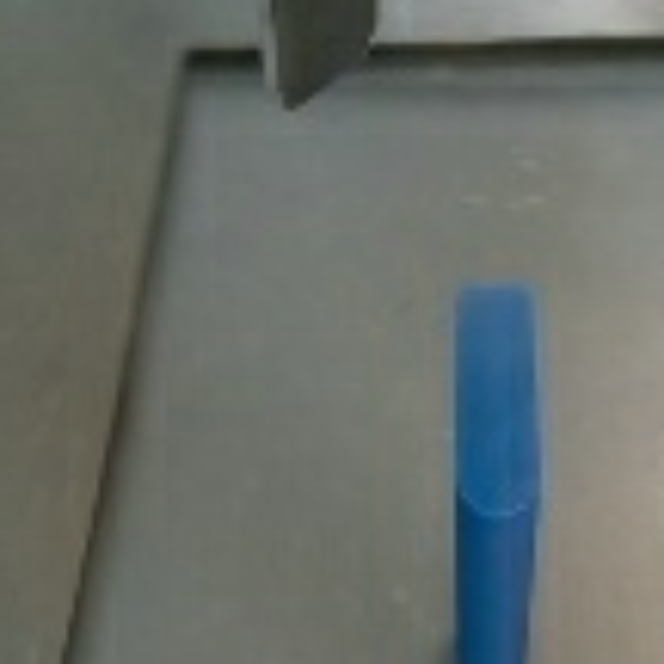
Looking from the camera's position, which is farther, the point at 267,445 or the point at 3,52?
the point at 3,52

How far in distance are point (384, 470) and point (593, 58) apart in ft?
0.54

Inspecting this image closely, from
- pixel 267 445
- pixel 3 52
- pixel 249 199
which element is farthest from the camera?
pixel 249 199

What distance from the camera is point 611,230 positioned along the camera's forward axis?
0.33m

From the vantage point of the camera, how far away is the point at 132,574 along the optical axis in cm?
27.8

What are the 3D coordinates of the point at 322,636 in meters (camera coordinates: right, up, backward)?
(-0.002, -0.062, -0.261)

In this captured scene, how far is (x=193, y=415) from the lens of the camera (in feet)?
1.00

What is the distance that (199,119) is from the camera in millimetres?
374

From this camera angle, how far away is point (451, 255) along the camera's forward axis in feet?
1.07

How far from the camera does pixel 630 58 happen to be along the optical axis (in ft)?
1.21

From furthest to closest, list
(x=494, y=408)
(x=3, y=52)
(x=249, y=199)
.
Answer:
1. (x=249, y=199)
2. (x=3, y=52)
3. (x=494, y=408)

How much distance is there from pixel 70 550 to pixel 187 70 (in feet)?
0.55

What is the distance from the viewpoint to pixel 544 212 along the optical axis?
33.3cm

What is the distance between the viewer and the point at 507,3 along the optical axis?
36.5cm

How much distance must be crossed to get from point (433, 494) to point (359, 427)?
0.03 meters

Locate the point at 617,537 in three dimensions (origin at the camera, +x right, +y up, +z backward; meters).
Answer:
(0.082, -0.044, -0.265)

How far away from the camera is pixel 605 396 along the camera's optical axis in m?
0.29

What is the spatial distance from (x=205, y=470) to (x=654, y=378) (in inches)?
5.50

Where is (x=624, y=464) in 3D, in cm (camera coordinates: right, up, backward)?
(8.7, -2.9, -27.8)

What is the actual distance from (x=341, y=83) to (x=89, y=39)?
92 mm

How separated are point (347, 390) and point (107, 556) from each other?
0.08 metres

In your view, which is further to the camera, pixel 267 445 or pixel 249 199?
pixel 249 199

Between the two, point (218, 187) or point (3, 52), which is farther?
point (218, 187)
